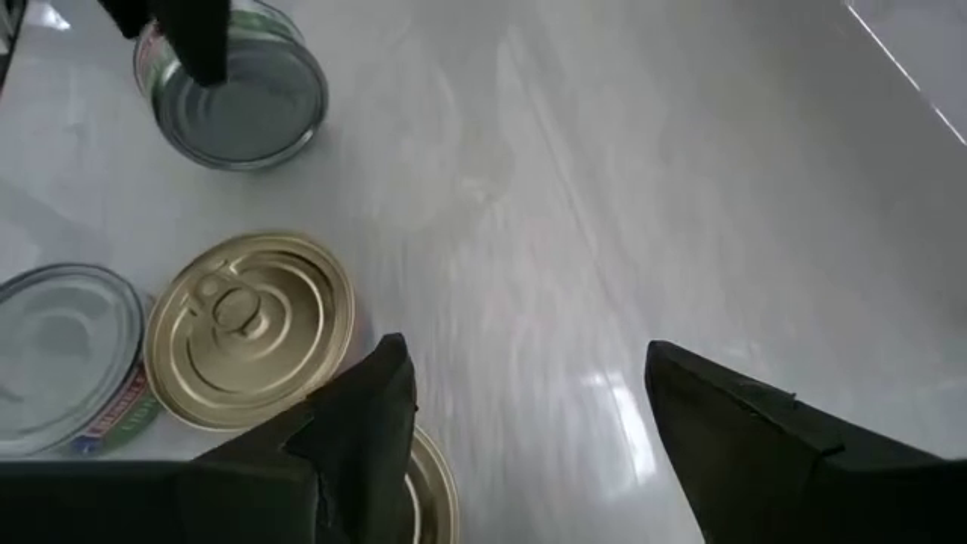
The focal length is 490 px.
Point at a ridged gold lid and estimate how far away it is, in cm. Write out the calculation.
Position in the image: (248, 327)
Edge pixels: (152, 393), (340, 268)
Size in the image = √((340 − 152)² + (393 − 268)²) = 226 px
Real size ≈ 8.7 cm
Distance from the camera = focal length × real size ÷ size in the image = 490 × 8.7 ÷ 226 = 18.9 cm
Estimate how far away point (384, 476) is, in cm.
8.2
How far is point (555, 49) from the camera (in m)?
0.319
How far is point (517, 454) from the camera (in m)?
0.215
